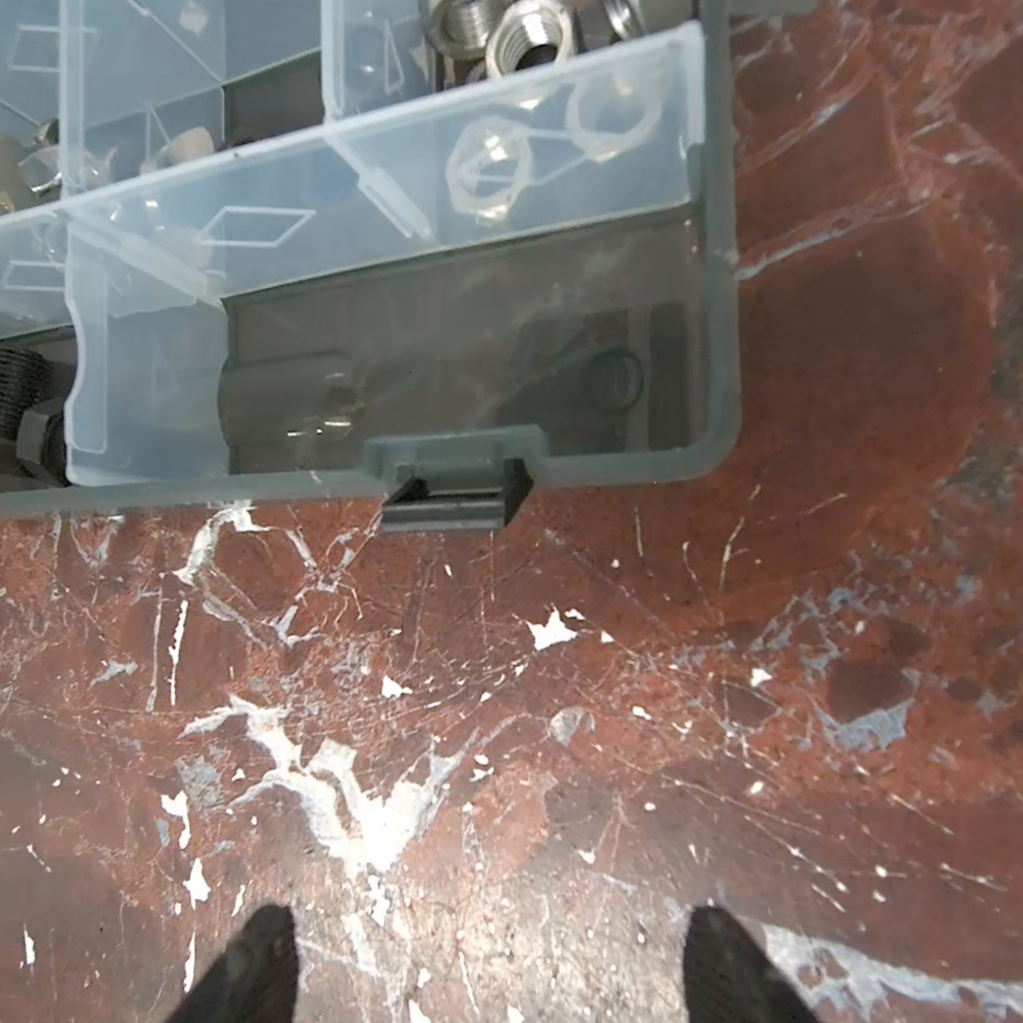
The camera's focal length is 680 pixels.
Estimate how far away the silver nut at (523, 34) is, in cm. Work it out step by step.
Actual span ~ 2.2 cm
Edges: (489, 44), (574, 20)
Apparent span = sqrt((574 - 489)**2 + (44 - 20)**2) = 88 px
Depth = focal length * actual span / apparent span = 680 * 2.2 / 88 = 17.0 cm
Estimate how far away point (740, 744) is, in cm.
16.4
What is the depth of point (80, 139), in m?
0.165
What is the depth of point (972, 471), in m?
0.148
